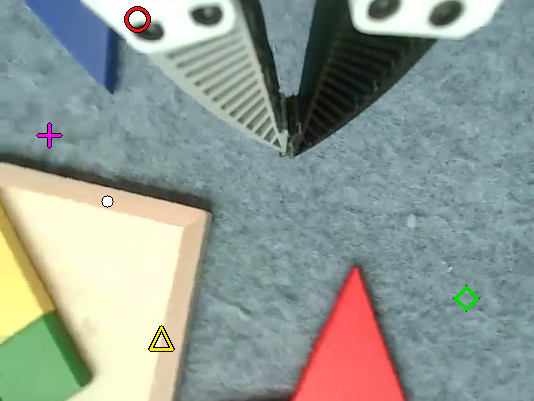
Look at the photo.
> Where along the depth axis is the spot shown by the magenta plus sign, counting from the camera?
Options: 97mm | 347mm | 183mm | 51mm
183mm
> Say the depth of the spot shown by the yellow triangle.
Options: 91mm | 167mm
167mm
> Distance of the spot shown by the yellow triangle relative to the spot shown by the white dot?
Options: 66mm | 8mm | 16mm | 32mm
66mm
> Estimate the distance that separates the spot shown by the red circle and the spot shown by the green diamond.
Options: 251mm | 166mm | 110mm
166mm
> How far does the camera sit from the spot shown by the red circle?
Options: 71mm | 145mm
71mm
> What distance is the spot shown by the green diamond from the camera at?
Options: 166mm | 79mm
166mm
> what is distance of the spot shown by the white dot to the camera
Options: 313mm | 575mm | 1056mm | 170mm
170mm
